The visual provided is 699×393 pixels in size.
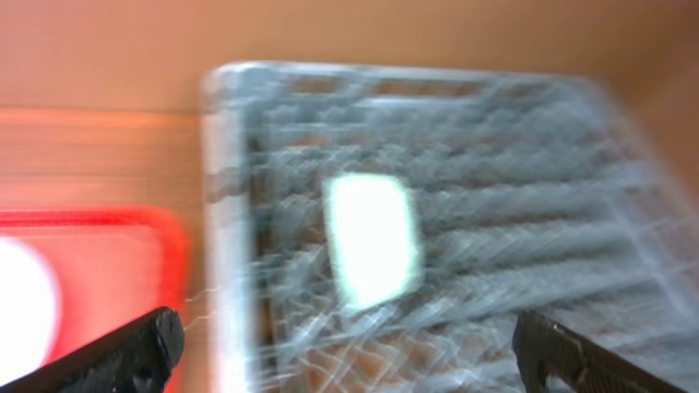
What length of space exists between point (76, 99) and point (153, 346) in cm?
42.3

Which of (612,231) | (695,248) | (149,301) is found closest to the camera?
(149,301)

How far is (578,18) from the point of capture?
1.335 ft

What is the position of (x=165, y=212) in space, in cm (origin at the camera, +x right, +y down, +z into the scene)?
(-18.8, 1.8, 36.8)

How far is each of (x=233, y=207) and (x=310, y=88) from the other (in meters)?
0.184

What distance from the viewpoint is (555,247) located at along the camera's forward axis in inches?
16.60

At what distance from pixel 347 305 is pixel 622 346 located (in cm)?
29.7

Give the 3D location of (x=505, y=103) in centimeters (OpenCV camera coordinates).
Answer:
(21.9, -12.7, 48.6)

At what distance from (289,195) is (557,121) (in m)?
0.399

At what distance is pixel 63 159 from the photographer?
0.376 metres

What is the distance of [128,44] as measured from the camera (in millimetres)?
345

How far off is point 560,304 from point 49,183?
1.815 feet

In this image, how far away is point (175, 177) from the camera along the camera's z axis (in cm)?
39.2

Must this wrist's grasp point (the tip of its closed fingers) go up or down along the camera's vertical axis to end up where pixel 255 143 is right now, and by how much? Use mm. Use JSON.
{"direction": "up", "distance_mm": 92}

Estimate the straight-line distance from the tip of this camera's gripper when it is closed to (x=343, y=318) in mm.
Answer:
251

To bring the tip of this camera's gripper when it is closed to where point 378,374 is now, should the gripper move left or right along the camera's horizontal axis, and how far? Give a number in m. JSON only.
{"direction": "right", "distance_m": 0.029}

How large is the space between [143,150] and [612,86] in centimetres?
64.6

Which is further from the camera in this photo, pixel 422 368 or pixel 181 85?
pixel 181 85

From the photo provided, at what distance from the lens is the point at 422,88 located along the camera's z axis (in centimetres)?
43.7

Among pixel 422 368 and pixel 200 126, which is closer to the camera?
pixel 422 368

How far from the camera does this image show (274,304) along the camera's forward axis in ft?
1.076

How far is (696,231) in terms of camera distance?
1.243ft

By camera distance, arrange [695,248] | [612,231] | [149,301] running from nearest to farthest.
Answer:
1. [149,301]
2. [695,248]
3. [612,231]

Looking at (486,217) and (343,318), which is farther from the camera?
(486,217)

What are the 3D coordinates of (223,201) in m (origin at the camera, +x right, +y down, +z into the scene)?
(-0.097, 0.005, 0.281)

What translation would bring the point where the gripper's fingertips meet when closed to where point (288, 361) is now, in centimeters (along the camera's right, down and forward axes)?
(-5.0, 11.0, 21.2)

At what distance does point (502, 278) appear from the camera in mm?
387
